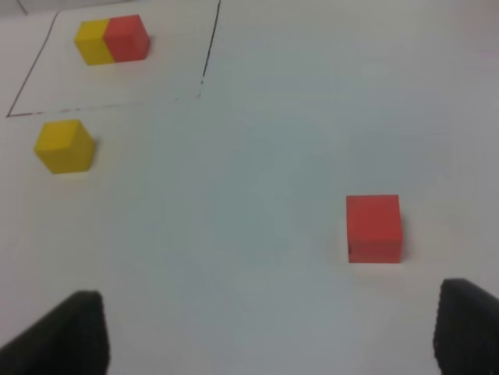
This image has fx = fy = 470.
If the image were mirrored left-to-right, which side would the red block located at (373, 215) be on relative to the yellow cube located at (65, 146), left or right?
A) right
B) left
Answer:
B) left
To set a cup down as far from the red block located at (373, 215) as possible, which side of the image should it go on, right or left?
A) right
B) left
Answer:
B) left
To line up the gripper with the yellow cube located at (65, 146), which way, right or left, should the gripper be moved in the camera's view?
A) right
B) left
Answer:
B) left
